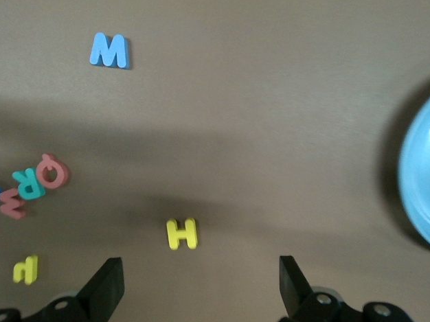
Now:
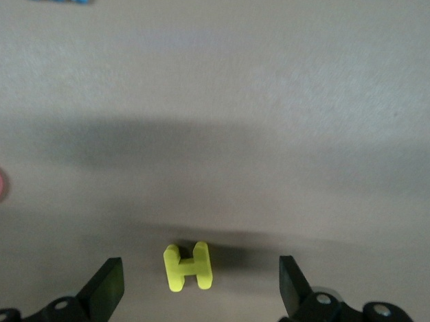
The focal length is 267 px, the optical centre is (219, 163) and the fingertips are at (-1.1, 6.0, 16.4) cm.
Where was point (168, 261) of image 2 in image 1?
[169, 228]
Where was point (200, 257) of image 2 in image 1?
[190, 228]
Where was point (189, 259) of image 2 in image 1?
[182, 228]
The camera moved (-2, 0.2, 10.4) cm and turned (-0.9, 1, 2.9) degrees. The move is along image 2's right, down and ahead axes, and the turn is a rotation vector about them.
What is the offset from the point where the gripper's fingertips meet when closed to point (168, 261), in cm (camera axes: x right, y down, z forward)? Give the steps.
Same point in image 1: (169, 228)
Lens distortion: small
Without the rotation = (169, 228) rotated by (0.9, -1, -2.9) degrees = (168, 226)
Disparity in y = 226 - 261 = -35 px
Pixels from centre = 226 - 163 = 63 px
Depth = (focal length * move down - pixels from centre * move ahead) / disparity = (267 * 0.2 - 63 * 10.4) / (-35) = (53.4 - 655.2) / (-35) = -601.8 / (-35) = 17.2 cm
Right of the camera = (x - centre x) * depth / focal length = (168 - 219) * 17.2 / 267 = -3.3 cm
Down from the camera = (y - centre y) * depth / focal length = (261 - 163) * 17.2 / 267 = 6.3 cm
Offset = (right, down, depth) - fingertips = (-3.3, 6.3, 17.2) - (-1.1, 6.0, 16.4) = (-2.2, 0.3, 0.8) cm
Is that point where the fingertips would close? maybe
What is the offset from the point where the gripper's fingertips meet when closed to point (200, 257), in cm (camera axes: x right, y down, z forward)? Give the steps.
Same point in image 1: (190, 228)
Lens distortion: small
Without the rotation = (190, 228) rotated by (0.9, -1, -2.9) degrees = (189, 225)
Disparity in y = 225 - 257 = -32 px
Pixels from centre = 225 - 163 = 62 px
Depth = (focal length * move down - pixels from centre * move ahead) / disparity = (267 * 0.2 - 62 * 10.4) / (-32) = (53.4 - 644.8) / (-32) = -591.4 / (-32) = 18.5 cm
Right of the camera = (x - centre x) * depth / focal length = (200 - 219) * 18.5 / 267 = -1.3 cm
Down from the camera = (y - centre y) * depth / focal length = (257 - 163) * 18.5 / 267 = 6.5 cm
Offset = (right, down, depth) - fingertips = (-1.3, 6.5, 18.5) - (-1.1, 6.0, 16.4) = (-0.2, 0.5, 2.1) cm
Is that point where the fingertips would close? no
